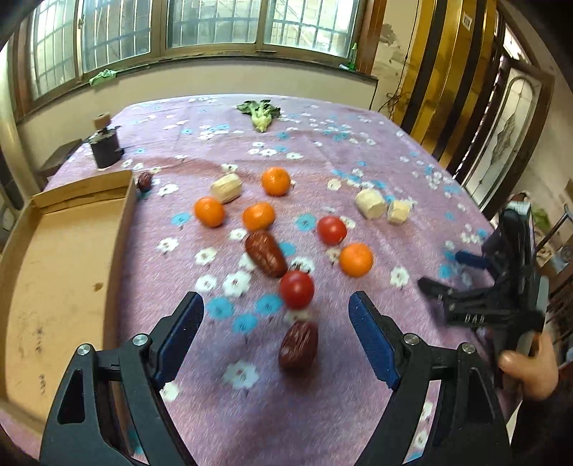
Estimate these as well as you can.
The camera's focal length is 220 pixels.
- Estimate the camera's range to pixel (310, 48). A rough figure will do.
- 43 inches
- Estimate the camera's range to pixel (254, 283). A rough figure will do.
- 8 inches
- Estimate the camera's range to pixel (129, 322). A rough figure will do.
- 6 inches
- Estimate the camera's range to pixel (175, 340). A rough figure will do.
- 3 inches
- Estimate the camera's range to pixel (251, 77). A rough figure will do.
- 41 inches
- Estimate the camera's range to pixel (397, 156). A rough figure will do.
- 17 inches
